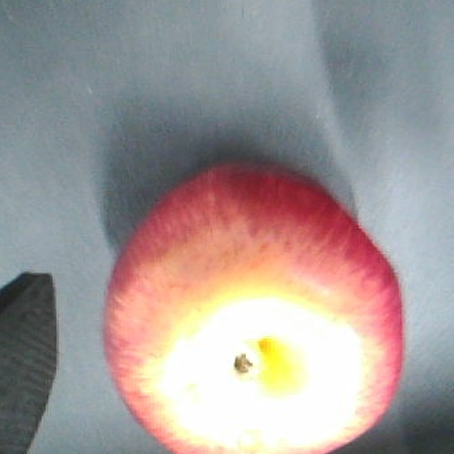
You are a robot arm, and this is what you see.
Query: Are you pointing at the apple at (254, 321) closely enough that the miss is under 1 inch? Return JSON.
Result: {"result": true}
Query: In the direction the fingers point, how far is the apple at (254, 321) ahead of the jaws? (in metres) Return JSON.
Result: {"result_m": 0.017}
